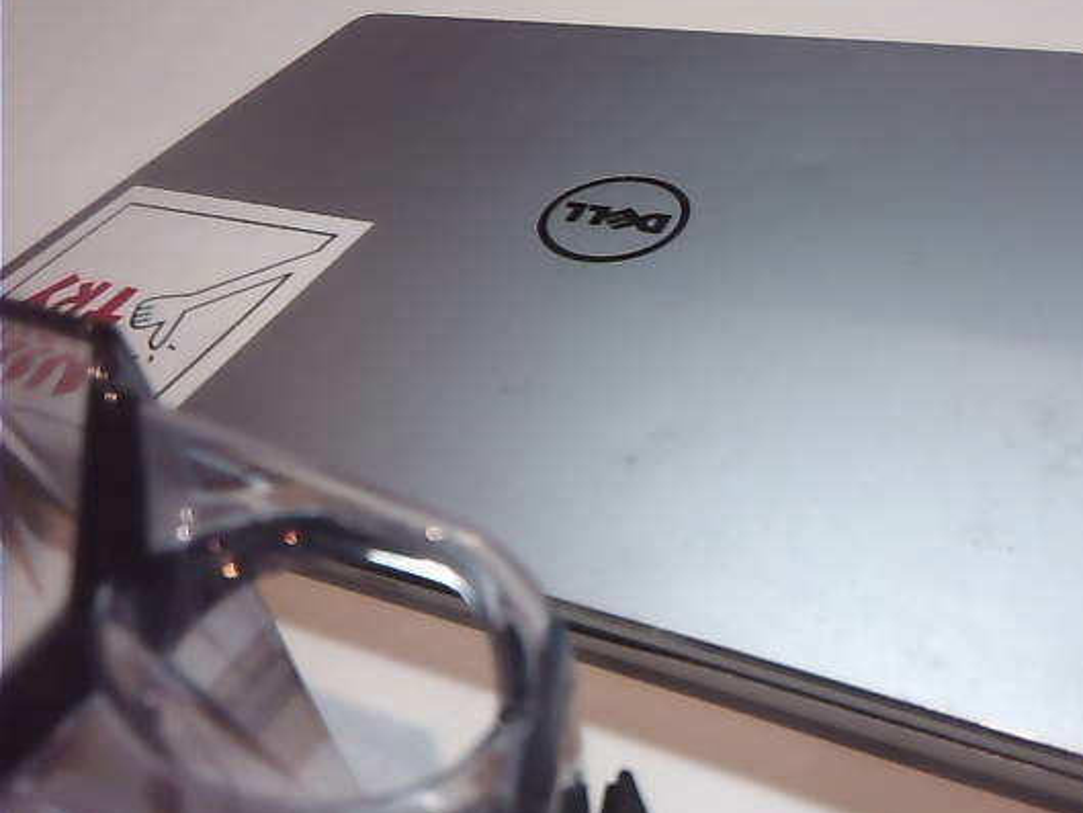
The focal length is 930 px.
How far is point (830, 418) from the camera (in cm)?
18.4
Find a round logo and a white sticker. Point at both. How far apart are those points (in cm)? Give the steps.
Round logo: pixel (617, 218), depth ≈ 24.3 cm
White sticker: pixel (193, 273), depth ≈ 24.7 cm
Difference across the image ≈ 11.3 cm
Depth difference = 24.7 - 24.3 = 0.4 cm
Straight-line distance = √(difference across the image² + depth difference²) = √(11.3² + 0.4²) = 11.3 cm
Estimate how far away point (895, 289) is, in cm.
20.9
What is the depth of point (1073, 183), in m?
0.231
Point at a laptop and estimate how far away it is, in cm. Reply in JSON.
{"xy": [867, 375], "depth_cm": 19.1}
